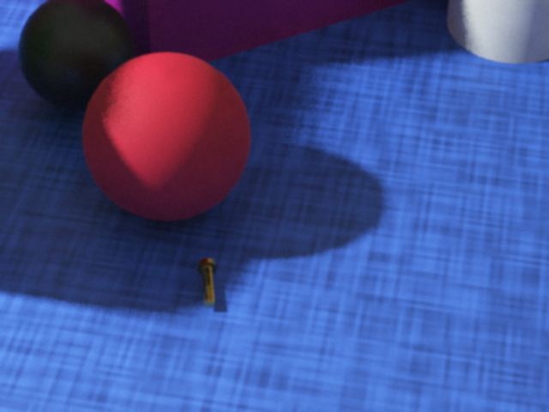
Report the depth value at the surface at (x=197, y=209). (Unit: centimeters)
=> Looks like 54.1 cm.
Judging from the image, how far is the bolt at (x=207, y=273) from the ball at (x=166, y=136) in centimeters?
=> Estimated: 5.7 cm.
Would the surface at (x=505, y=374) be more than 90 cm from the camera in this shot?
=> No
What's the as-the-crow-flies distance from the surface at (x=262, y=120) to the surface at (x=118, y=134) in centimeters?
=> It comes to 10.4 cm.
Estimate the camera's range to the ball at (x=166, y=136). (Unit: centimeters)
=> Somewhere near 51.8 cm.
